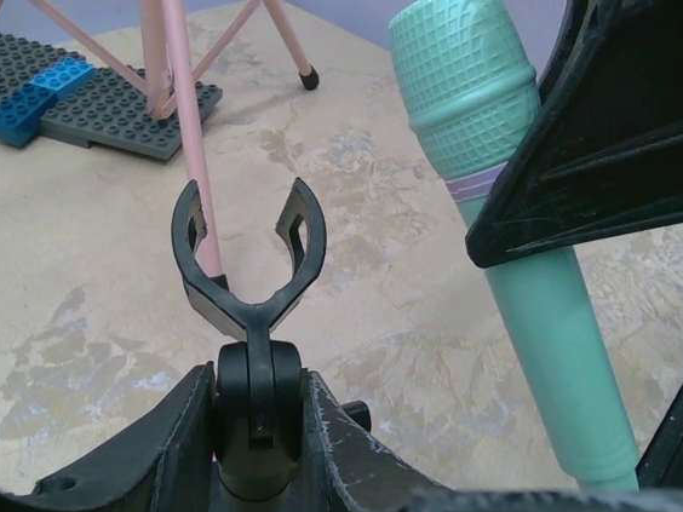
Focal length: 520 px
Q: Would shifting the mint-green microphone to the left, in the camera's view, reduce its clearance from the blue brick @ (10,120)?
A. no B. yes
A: B
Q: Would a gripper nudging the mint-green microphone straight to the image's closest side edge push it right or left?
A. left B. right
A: B
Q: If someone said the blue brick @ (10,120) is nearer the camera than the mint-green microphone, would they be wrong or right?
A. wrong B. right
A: A
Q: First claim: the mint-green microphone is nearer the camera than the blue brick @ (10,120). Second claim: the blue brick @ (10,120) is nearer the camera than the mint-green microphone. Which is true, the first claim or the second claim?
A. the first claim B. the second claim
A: A
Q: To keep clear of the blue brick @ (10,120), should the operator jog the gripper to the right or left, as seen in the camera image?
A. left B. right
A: B
